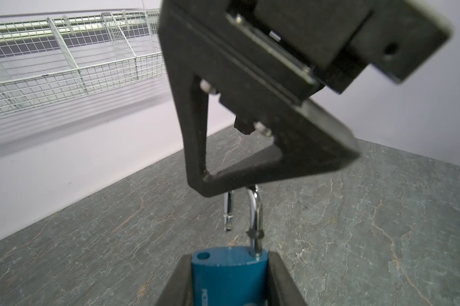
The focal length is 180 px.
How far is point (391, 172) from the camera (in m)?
0.453
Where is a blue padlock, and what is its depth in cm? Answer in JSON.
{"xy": [229, 269], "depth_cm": 8.4}
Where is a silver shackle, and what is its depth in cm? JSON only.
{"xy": [254, 232], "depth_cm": 8.9}
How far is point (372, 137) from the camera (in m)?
0.590
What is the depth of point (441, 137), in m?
0.485
